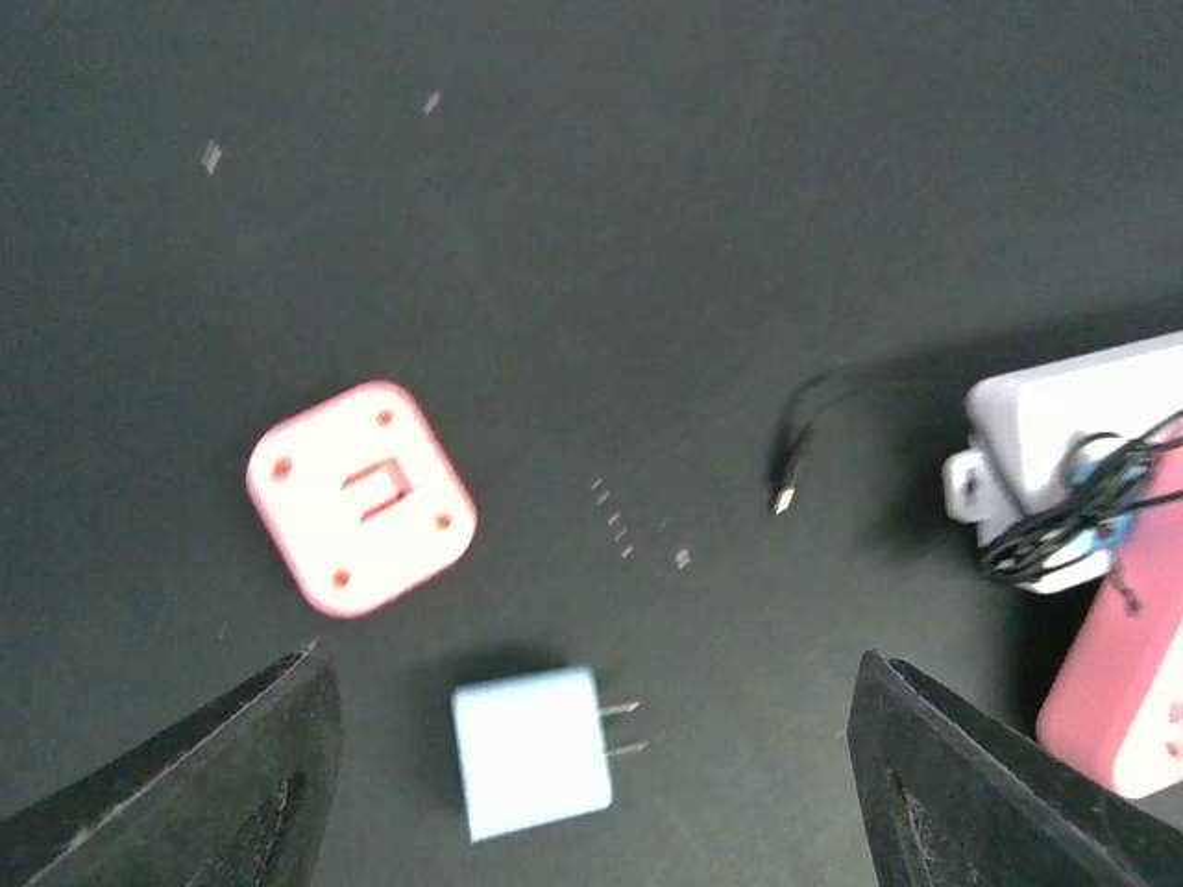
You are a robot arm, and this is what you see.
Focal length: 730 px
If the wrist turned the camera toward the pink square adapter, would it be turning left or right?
Left.
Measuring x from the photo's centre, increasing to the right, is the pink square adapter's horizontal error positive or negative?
Negative.
